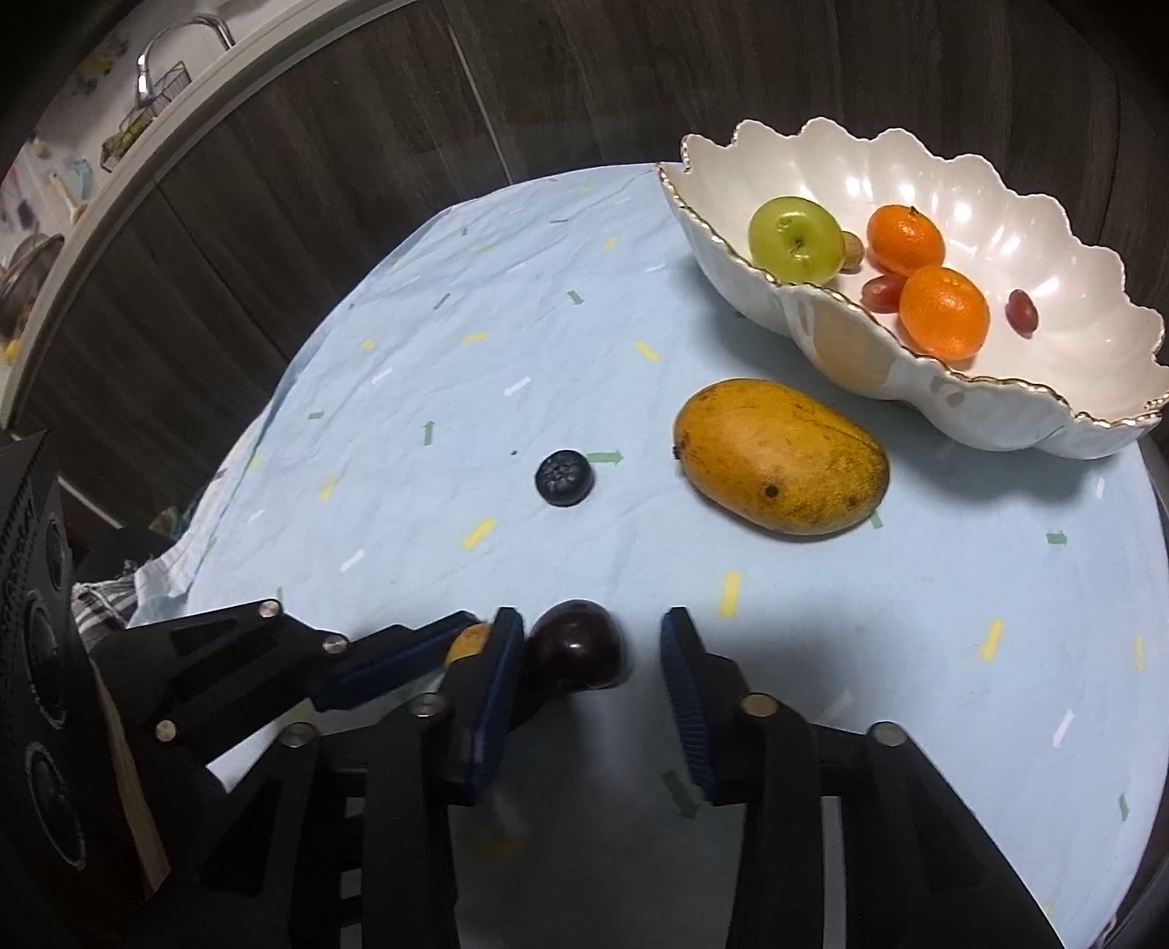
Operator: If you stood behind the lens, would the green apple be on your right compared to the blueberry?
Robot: yes
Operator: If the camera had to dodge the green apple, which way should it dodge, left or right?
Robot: left
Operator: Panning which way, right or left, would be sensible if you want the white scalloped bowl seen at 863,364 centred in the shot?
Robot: right
